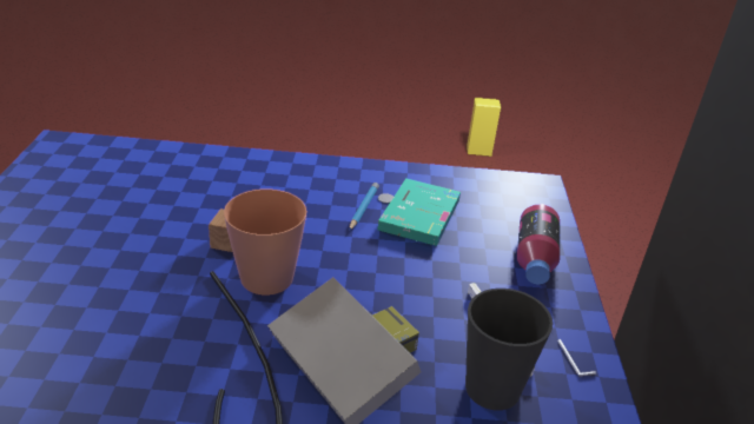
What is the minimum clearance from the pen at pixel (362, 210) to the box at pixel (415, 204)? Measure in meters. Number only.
0.030

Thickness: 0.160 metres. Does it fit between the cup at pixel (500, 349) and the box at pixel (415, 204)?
Yes

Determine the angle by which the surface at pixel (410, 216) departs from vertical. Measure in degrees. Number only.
90

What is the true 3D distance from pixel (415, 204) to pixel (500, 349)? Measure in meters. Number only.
0.386

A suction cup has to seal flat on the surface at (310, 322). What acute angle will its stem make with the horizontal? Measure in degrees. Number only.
69

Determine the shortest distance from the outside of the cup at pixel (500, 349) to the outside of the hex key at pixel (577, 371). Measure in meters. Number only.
0.073

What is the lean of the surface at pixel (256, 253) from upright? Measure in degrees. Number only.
9

